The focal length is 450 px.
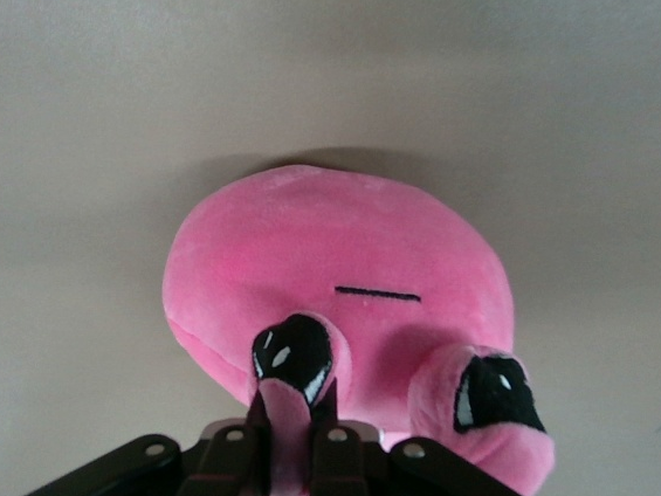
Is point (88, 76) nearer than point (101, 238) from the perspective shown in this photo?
Yes

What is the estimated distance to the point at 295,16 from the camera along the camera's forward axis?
239 millimetres

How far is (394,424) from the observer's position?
0.595ft

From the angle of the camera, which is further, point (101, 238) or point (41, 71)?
point (101, 238)

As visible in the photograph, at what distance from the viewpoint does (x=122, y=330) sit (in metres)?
0.328

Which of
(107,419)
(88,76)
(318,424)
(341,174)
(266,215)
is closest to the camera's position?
(318,424)

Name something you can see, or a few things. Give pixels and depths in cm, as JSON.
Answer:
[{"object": "toy", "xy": [334, 279], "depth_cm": 18.5}]

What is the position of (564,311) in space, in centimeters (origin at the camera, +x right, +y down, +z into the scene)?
(18.0, 4.9, 34.9)

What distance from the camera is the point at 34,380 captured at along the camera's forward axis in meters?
0.345

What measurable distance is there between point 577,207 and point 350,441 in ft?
0.858

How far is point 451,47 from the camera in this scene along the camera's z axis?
0.827 feet

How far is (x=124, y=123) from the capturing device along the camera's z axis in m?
0.259

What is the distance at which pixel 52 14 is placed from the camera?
0.230 m

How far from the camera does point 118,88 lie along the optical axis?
24.9 centimetres

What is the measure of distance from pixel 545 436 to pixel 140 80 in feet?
0.834

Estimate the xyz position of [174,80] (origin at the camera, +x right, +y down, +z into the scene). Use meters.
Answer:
(-0.086, -0.093, 0.250)

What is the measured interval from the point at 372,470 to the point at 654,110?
288 millimetres

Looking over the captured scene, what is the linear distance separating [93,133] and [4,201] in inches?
2.98
